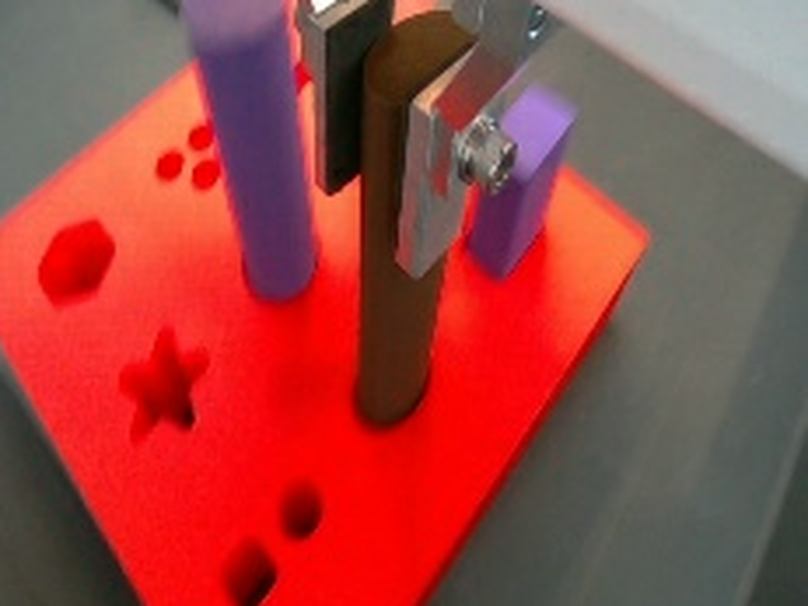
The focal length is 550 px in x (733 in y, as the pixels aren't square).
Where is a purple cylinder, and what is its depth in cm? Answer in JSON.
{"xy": [257, 124], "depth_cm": 17.5}
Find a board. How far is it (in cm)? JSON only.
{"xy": [438, 565], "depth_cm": 19.3}
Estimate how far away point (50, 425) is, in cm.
21.7
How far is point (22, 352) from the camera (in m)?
0.231
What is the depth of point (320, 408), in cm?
21.8
